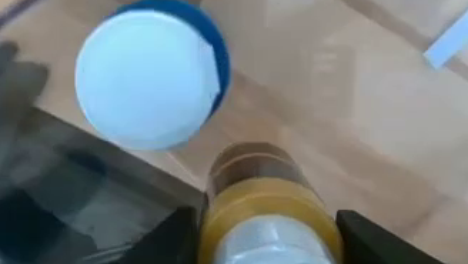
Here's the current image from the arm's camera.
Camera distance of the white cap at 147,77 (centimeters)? 8.5 centimeters from the camera.
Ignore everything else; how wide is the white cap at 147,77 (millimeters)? I'd estimate 26 millimeters.
